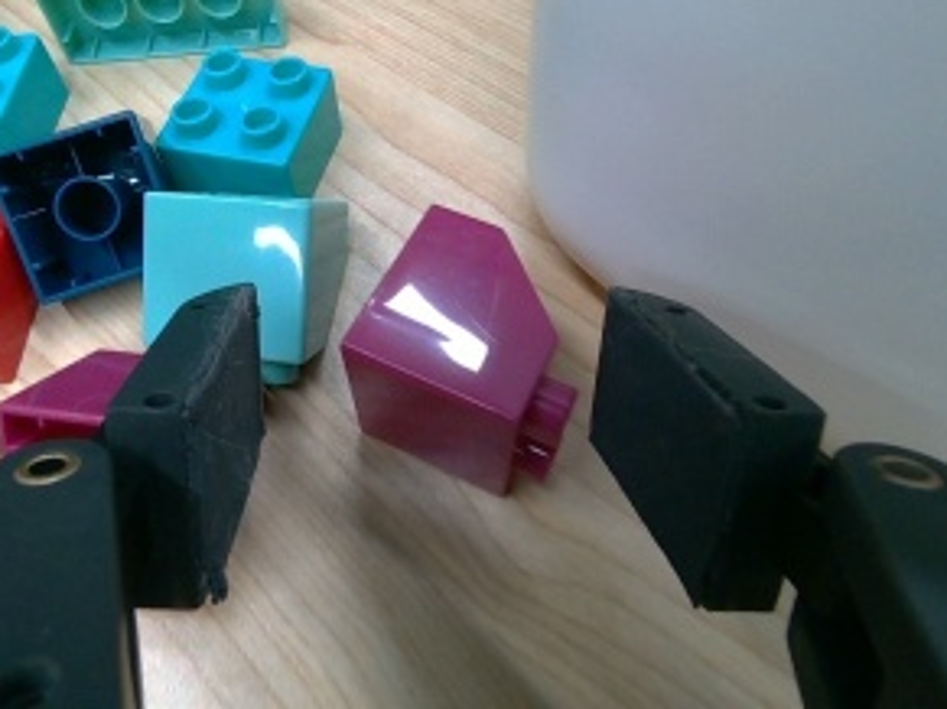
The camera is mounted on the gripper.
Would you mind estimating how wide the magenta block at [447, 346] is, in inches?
About 1.3 in, judging by the image.
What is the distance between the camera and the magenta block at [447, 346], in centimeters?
It's roughly 10.4 cm from the lens.
